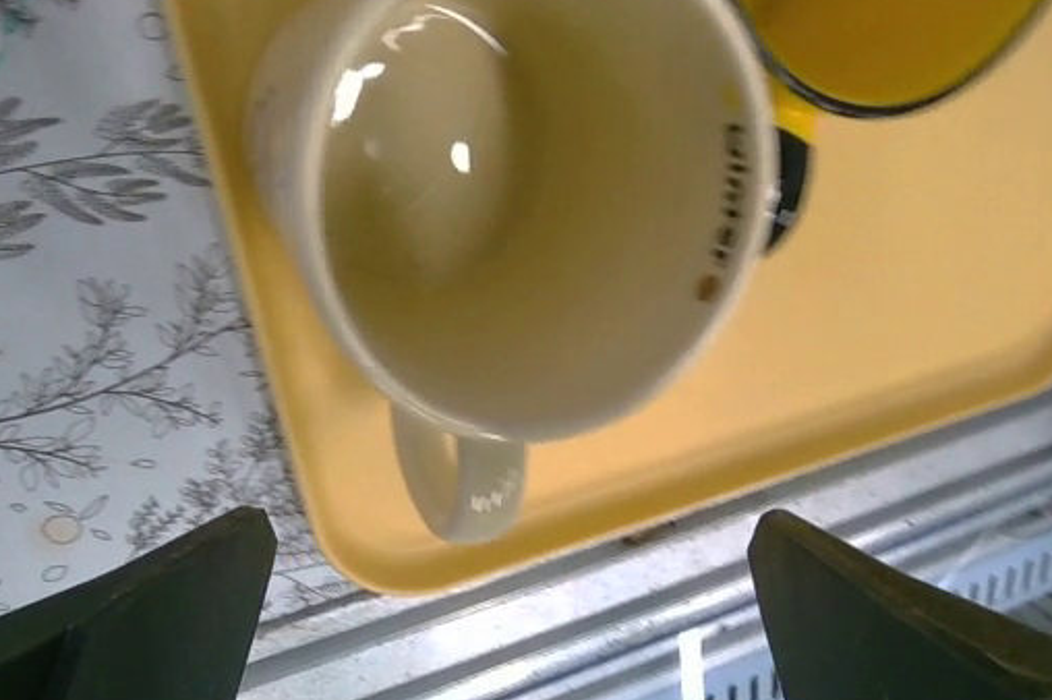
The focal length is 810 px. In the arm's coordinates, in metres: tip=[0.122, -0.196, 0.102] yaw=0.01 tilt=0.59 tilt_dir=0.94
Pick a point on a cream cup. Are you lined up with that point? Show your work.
Cream cup: pixel (506, 191)
Spot straight below the gripper: (487, 498)
Error right in the picture ≈ 0.031 m
Error up in the picture ≈ 0.049 m
Picture right, in the arm's axes = (cos(yaw), sin(yaw)) = (cos(0.01), sin(0.01)) = (1.000, 0.010)
Picture up, in the arm's axes = (-sin(yaw), cos(yaw)) = (-0.010, 1.000)
Move = error right × picture right + error up × picture up = 0.031 × (1.000, 0.010) + 0.049 × (-0.010, 1.000) = (0.031, 0.049) m
Goal = tip + move = (0.122, -0.196) + (0.031, 0.049) = (0.153, -0.147) m
Length of the move = √(0.031² + 0.049²) = 0.058 m
Lined up (within 0.02 m)? 0.058 ≥ 0.02, so no
